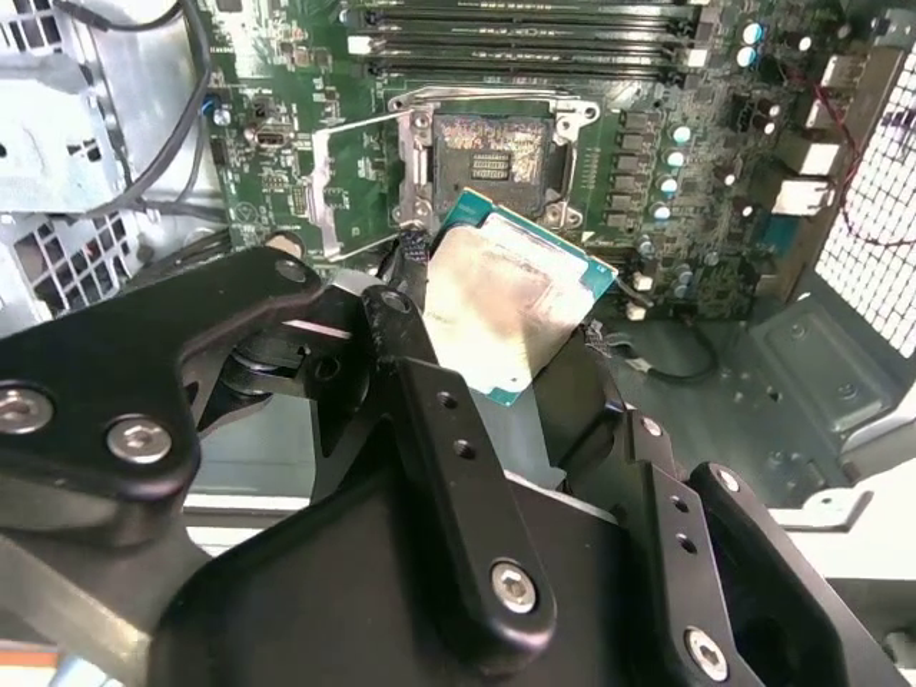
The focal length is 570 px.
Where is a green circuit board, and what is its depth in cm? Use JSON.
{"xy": [319, 103], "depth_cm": 27.5}
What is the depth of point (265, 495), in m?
0.220
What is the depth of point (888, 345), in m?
0.233
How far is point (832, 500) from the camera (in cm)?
21.8
